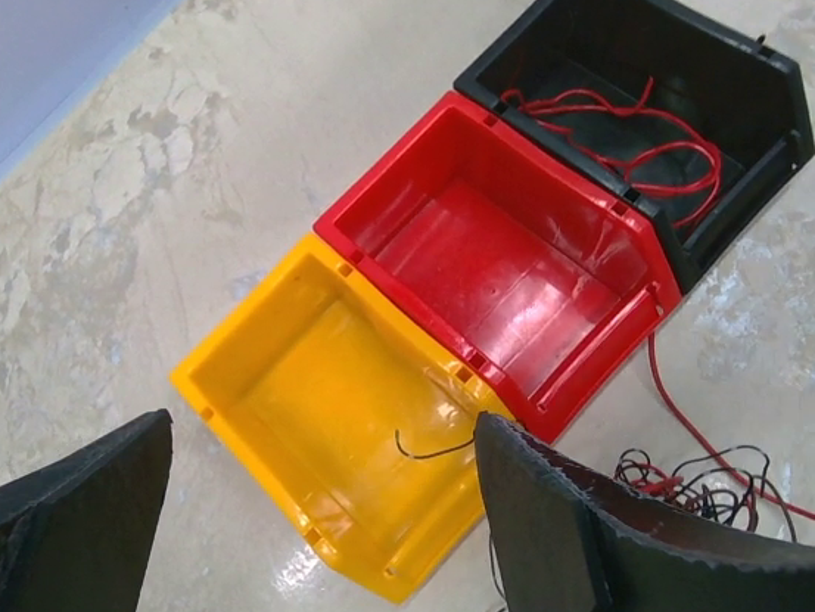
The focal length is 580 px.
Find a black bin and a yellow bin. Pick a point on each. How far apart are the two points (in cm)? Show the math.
Black bin: pixel (600, 31), depth ≈ 37.3 cm
Yellow bin: pixel (308, 378), depth ≈ 39.1 cm
Gap in the image plane ≈ 29.9 cm
Depth gap = 39.1 − 37.3 = 1.8 cm
Straight-line distance = √(gap in the image plane² + depth gap²) = √(29.9² + 1.8²) = 30.0 cm
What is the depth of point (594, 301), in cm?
36.7
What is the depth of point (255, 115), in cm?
46.0
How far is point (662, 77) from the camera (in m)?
0.364
